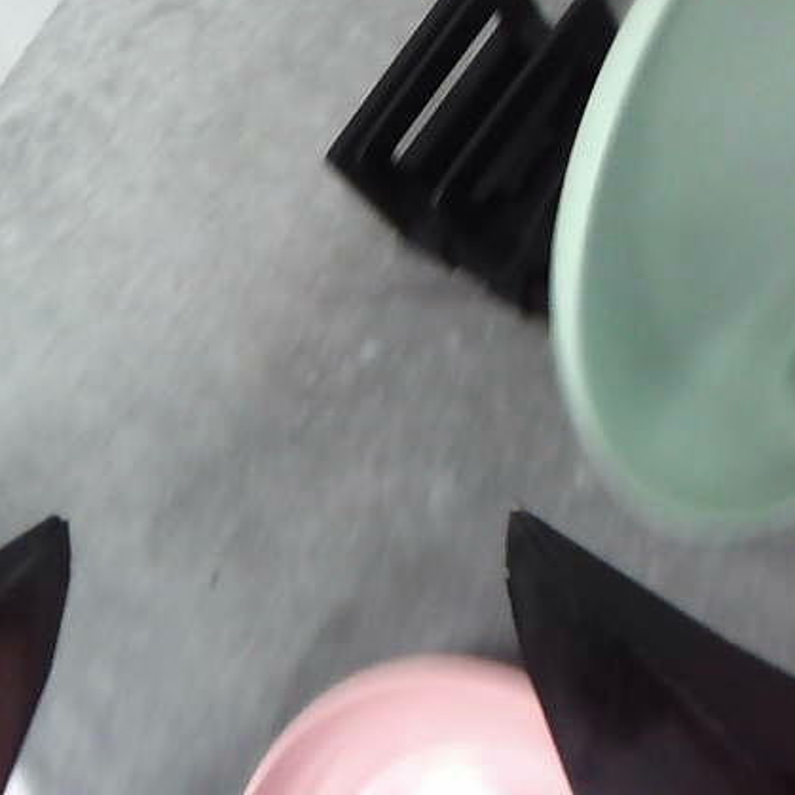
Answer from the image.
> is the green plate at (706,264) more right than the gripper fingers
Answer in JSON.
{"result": true}
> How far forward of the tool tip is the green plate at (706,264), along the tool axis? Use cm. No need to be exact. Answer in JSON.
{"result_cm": 13}
